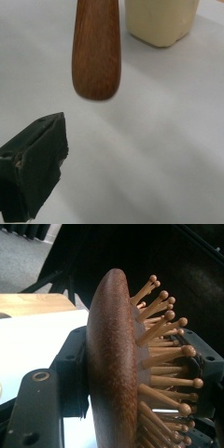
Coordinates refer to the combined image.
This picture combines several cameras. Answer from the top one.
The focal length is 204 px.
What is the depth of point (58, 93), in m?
0.235
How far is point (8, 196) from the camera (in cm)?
6.1
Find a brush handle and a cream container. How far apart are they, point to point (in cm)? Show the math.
Brush handle: at (96, 51), depth ≈ 11.2 cm
Cream container: at (162, 21), depth ≈ 24.9 cm
Offset in the image plane ≈ 9.5 cm
Depth offset = 24.9 - 11.2 = 13.7 cm
Total distance = √(offset in the image plane² + depth offset²) = √(9.5² + 13.7²) = 16.7 cm
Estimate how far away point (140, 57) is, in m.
0.276
